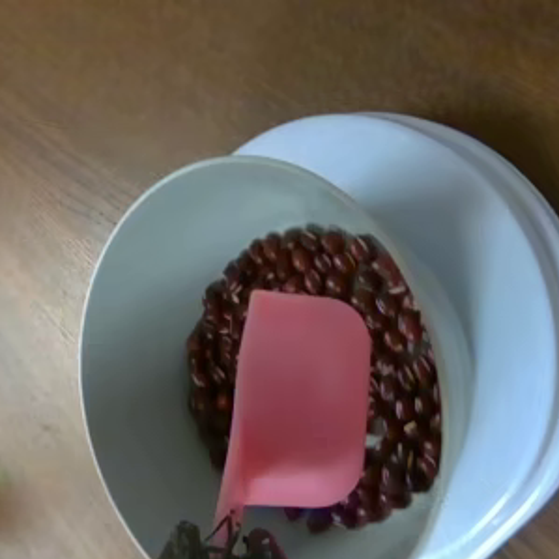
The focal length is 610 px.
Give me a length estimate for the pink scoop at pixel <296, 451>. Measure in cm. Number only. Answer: 4.2
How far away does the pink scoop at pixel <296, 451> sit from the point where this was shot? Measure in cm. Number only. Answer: 11.6
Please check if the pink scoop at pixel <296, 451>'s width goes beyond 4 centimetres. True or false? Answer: false
